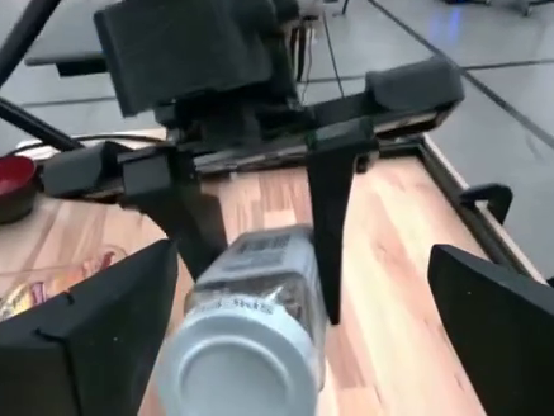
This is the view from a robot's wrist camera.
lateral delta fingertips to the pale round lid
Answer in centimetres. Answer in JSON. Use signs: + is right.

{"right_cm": -1.9}

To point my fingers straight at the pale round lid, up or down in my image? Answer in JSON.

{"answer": "down"}

